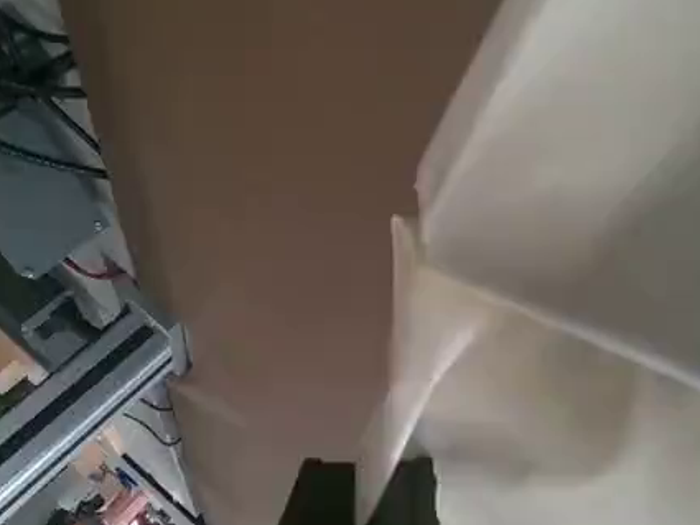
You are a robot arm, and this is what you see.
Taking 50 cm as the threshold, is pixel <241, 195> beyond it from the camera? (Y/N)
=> N.
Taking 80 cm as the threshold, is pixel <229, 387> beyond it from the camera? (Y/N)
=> N.
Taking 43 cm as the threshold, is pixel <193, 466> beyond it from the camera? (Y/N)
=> Y.
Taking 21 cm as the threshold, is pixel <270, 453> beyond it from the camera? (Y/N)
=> Y.
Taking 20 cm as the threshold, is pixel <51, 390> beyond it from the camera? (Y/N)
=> Y.
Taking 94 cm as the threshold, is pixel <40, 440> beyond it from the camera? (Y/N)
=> N.
